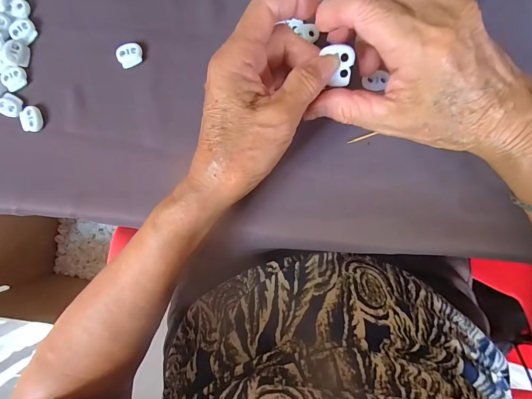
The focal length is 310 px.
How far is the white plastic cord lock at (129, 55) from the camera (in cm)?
26.7
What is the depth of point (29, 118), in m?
0.274
